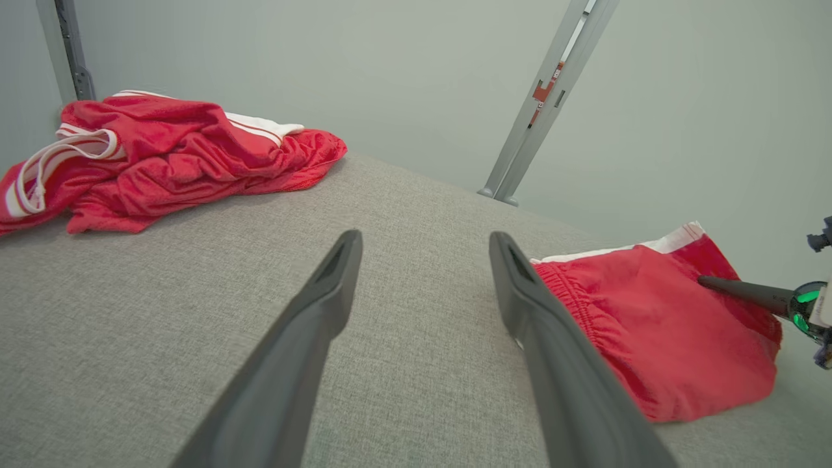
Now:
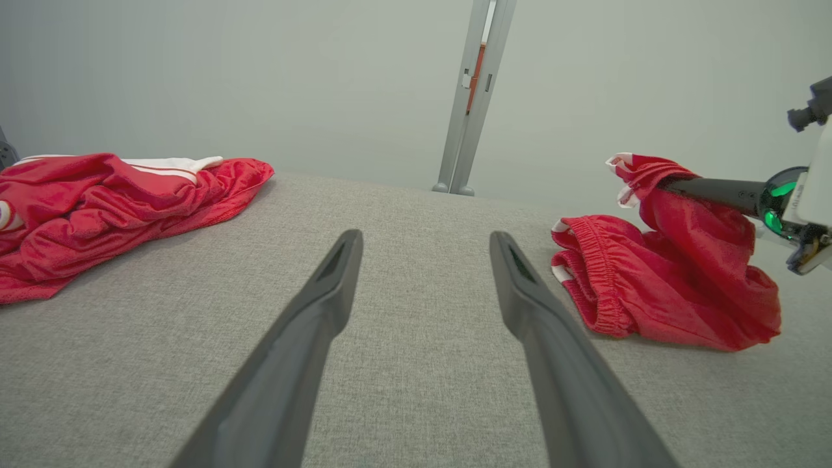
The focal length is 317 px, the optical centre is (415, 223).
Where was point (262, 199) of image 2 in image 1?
[335, 174]
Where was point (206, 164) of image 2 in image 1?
[290, 130]
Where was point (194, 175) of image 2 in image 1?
[279, 139]
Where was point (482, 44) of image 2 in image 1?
[561, 62]
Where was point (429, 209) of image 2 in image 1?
[491, 217]
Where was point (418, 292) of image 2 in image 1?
[484, 299]
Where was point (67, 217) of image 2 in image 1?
[166, 158]
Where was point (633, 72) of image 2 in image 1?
[710, 116]
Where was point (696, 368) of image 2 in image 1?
[746, 432]
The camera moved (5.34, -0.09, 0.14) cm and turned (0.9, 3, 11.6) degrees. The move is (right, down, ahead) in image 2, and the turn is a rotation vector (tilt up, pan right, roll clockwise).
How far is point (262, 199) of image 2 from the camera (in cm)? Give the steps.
Match in image 1: (335, 174)
Lens distortion: small
With the camera's turn undone = (335, 174) rotated by (-0.9, -3, -11.6) degrees = (309, 197)
Parallax in x = 309 − 262 = 47 px
Pixels from centre = 309 − 415 = -106 px
Depth = (focal length × move right − pixels from centre × move ahead) / parallax = (317 × 5.34 − (-106) × 0.14) / 47 = (1692.78 − (-14.84)) / 47 = 1707.62 / 47 = 36.3 cm
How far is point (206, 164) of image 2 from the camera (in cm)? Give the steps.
Match in image 1: (290, 130)
Lens distortion: small
With the camera's turn undone = (290, 130) rotated by (-0.9, -3, -11.6) degrees = (255, 162)
Parallax in x = 255 − 206 = 49 px
Pixels from centre = 255 − 415 = -160 px
Depth = (focal length × move right − pixels from centre × move ahead) / parallax = (317 × 5.34 − (-160) × 0.14) / 49 = (1692.78 − (-22.4)) / 49 = 1715.18 / 49 = 35.0 cm
